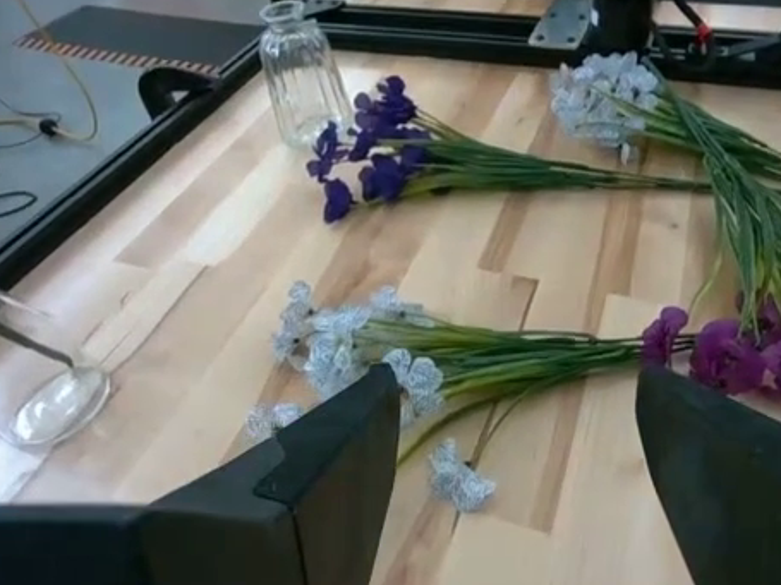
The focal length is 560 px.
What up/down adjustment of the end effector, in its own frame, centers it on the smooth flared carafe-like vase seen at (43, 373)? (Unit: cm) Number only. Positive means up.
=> -10.2
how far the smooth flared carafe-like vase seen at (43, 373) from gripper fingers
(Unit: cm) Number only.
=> 34.3
